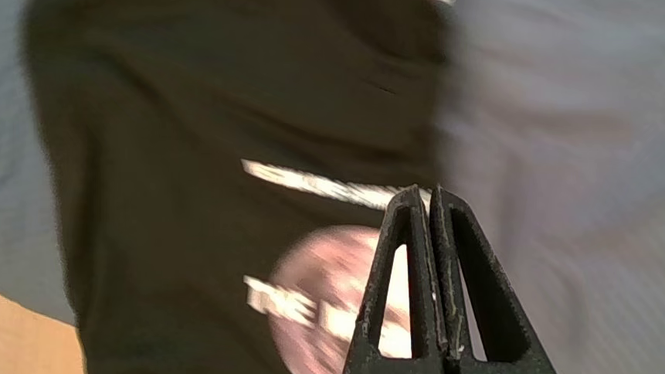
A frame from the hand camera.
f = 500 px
Does the bed located at (x=661, y=156) appear deeper in the image than the garment located at (x=198, y=156)?
Answer: no
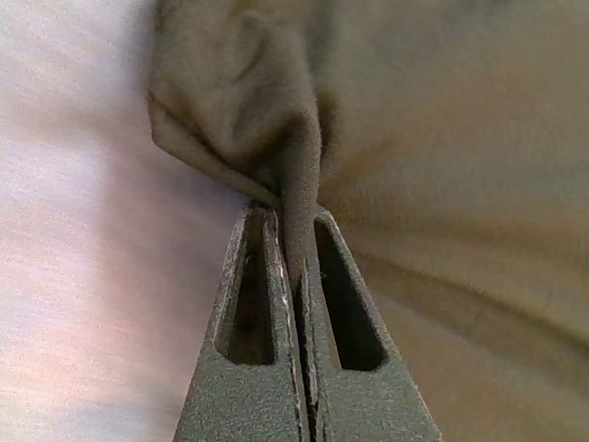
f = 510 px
Does the spot at (x=50, y=78) appear deeper in the image than the garment located at (x=519, y=136)?
Answer: no
